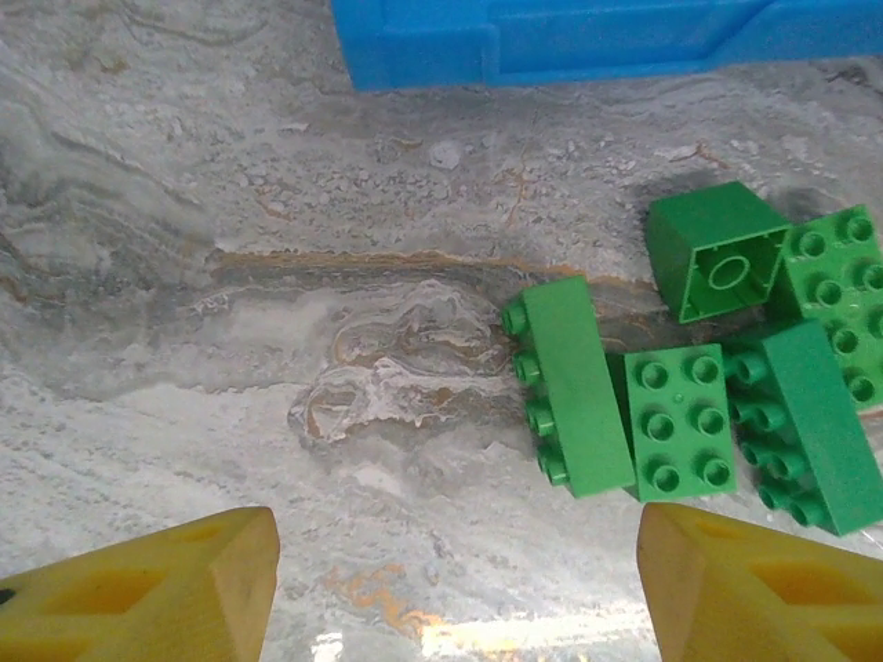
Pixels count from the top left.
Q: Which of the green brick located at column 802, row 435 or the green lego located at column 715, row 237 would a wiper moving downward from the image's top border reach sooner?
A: The green lego
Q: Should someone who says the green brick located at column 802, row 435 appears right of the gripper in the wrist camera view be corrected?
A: No
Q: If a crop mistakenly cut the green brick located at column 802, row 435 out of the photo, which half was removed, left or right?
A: Right
